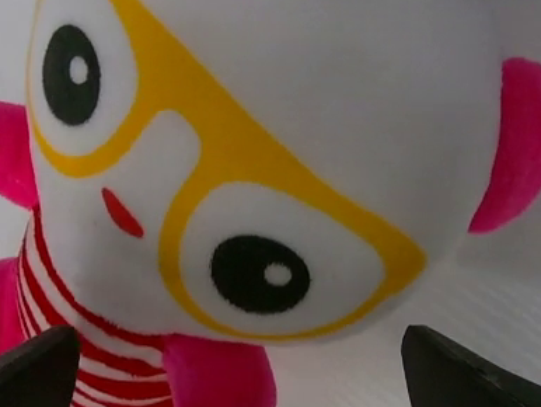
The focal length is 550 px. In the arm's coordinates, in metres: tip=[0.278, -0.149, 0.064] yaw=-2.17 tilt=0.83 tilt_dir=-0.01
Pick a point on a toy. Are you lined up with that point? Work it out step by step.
Toy: pixel (258, 134)
Where the gripper would land if lowered vertically: (239, 336)
Offset right in the image ≈ 0.026 m
Offset up in the image ≈ 0.053 m
Image right, in the arm's axes = (cos(yaw), sin(yaw)) = (cos(-2.17), sin(-2.17)) = (-0.564, -0.826)
Image up, in the arm's axes = (-sin(yaw), cos(yaw)) = (0.826, -0.564)
Move = offset right * image right + offset up * image up = 0.026 * (-0.564, -0.826) + 0.053 * (0.826, -0.564) = (0.029, -0.051) m
Target = tip + move = (0.278, -0.149) + (0.029, -0.051) = (0.307, -0.200) m
Distance to move = sqrt(0.029^2 + (-0.051)^2) = 0.059 m
Lined up (within 0.02 m)? 0.059 >= 0.02, so no
